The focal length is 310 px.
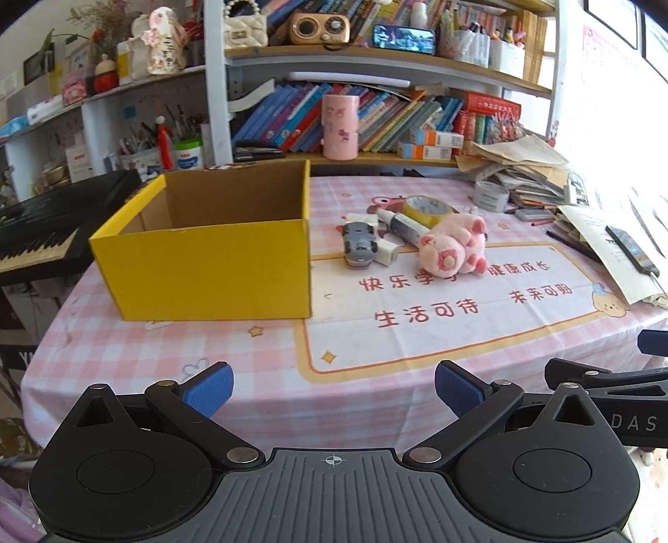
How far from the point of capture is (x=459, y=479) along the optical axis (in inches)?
1.97

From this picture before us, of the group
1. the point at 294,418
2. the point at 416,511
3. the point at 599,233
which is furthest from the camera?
the point at 599,233

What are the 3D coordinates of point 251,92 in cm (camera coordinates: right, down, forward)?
(-19.9, -45.9, 61.4)

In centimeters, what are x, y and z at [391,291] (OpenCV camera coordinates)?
(6.9, 0.5, 38.0)

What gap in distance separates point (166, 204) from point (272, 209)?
0.577 ft

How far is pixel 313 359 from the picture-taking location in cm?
29.5

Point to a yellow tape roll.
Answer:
(426,208)

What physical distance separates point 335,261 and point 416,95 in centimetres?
60.2

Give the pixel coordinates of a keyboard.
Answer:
(38,234)

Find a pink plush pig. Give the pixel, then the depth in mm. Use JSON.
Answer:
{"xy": [453, 249], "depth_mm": 371}

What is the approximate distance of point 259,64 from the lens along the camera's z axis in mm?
740

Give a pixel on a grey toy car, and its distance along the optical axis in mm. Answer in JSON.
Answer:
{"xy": [360, 247], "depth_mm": 392}

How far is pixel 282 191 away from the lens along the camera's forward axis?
450 millimetres

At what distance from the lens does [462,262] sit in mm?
384

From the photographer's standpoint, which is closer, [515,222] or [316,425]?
[316,425]

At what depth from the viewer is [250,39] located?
1.683ft

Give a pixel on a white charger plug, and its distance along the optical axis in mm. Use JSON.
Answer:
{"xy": [386, 253], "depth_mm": 411}

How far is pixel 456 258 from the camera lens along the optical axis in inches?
14.82

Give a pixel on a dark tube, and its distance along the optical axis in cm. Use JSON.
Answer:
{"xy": [407, 228], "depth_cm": 46.2}

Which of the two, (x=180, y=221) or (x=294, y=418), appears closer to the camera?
(x=294, y=418)

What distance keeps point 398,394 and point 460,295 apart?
168 millimetres

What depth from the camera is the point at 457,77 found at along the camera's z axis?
2.619ft

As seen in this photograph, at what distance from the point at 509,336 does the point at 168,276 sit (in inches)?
14.97
